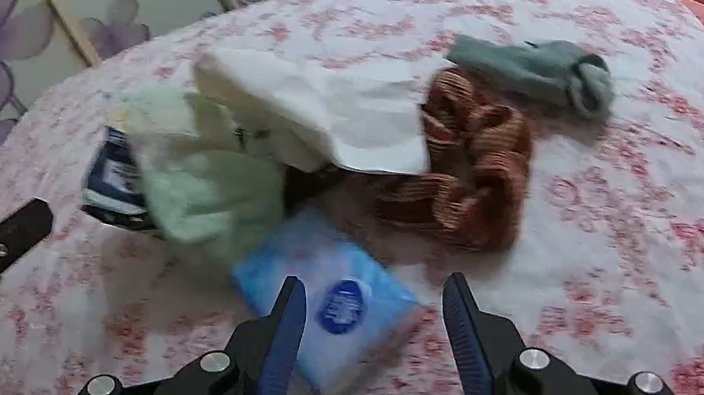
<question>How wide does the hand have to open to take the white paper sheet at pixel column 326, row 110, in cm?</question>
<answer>4.5 cm.</answer>
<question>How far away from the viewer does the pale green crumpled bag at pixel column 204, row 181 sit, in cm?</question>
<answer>16.2 cm.</answer>
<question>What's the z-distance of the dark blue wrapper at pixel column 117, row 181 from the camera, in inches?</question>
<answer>6.2 in.</answer>
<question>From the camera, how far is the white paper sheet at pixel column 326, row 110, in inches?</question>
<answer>6.0 in.</answer>
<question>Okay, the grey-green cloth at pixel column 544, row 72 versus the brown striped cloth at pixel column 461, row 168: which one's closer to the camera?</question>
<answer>The brown striped cloth.</answer>
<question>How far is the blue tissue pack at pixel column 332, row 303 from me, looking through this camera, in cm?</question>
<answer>13.7 cm.</answer>
